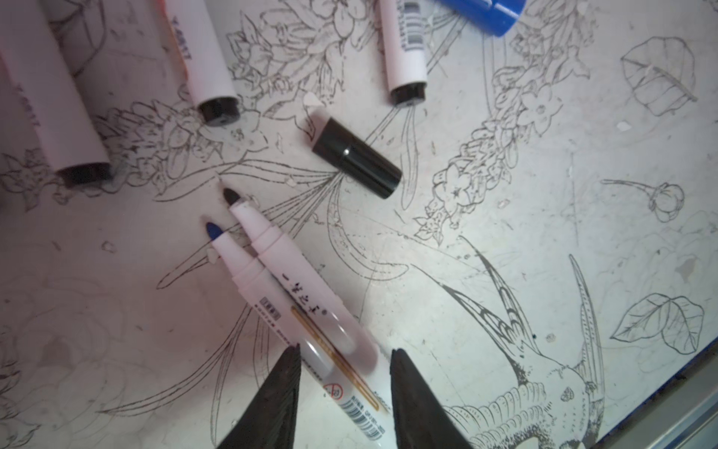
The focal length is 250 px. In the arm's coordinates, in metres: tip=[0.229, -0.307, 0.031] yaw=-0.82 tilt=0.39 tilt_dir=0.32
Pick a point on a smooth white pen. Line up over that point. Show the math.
Smooth white pen: at (263, 293)
Where the gripper would land: (344, 352)
Error right in the image ≈ -0.031 m
Error up in the image ≈ 0.024 m
Image right, in the arm's axes = (cos(yaw), sin(yaw)) = (cos(-0.82), sin(-0.82)) = (0.682, -0.731)
Image up, in the arm's axes = (-sin(yaw), cos(yaw)) = (0.731, 0.682)
Move = error right * image right + error up * image up = -0.031 * (0.682, -0.731) + 0.024 * (0.731, 0.682) = (-0.004, 0.039) m
New position = tip + move = (0.229, -0.307) + (-0.004, 0.039) = (0.225, -0.268) m
Distance to move = sqrt((-0.004)^2 + 0.039^2) = 0.039 m
Lined up to begin with (within 0.02 m)? 0.039 >= 0.02, so no
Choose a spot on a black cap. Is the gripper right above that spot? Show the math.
Black cap: at (340, 147)
Where the gripper would land: (344, 352)
Error right in the image ≈ -0.001 m
Error up in the image ≈ 0.075 m
Image right, in the arm's axes = (cos(yaw), sin(yaw)) = (cos(-0.82), sin(-0.82)) = (0.682, -0.731)
Image up, in the arm's axes = (-sin(yaw), cos(yaw)) = (0.731, 0.682)
Move = error right * image right + error up * image up = -0.001 * (0.682, -0.731) + 0.075 * (0.731, 0.682) = (0.054, 0.052) m
New position = tip + move = (0.229, -0.307) + (0.054, 0.052) = (0.283, -0.255) m
Distance to move = sqrt(0.054^2 + 0.052^2) = 0.075 m
Lined up (within 0.02 m)? 0.075 >= 0.02, so no
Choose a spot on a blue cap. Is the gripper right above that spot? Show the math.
Blue cap: at (494, 16)
Where the gripper would land: (344, 352)
Error right in the image ≈ 0.058 m
Error up in the image ≈ 0.121 m
Image right, in the arm's axes = (cos(yaw), sin(yaw)) = (cos(-0.82), sin(-0.82)) = (0.682, -0.731)
Image up, in the arm's axes = (-sin(yaw), cos(yaw)) = (0.731, 0.682)
Move = error right * image right + error up * image up = 0.058 * (0.682, -0.731) + 0.121 * (0.731, 0.682) = (0.128, 0.040) m
New position = tip + move = (0.229, -0.307) + (0.128, 0.040) = (0.357, -0.267) m
Distance to move = sqrt(0.128^2 + 0.040^2) = 0.134 m
Lined up (within 0.02 m)? 0.134 >= 0.02, so no
